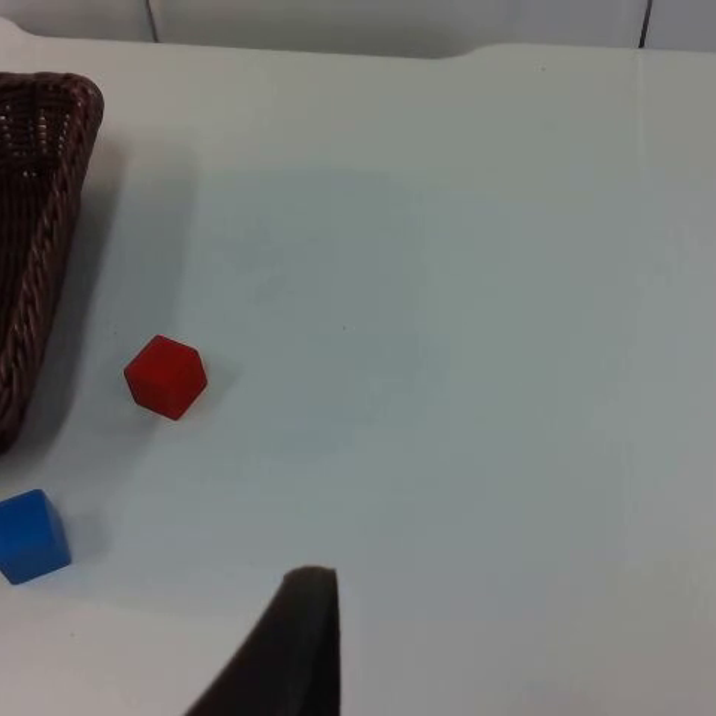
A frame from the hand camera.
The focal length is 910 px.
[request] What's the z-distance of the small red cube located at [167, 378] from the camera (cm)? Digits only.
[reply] 47.9
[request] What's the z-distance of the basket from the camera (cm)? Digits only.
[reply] 48.9
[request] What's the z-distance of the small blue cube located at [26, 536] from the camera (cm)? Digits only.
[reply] 41.6
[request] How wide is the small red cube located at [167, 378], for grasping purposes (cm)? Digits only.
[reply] 3.9
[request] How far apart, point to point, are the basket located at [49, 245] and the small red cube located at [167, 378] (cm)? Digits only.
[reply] 9.7
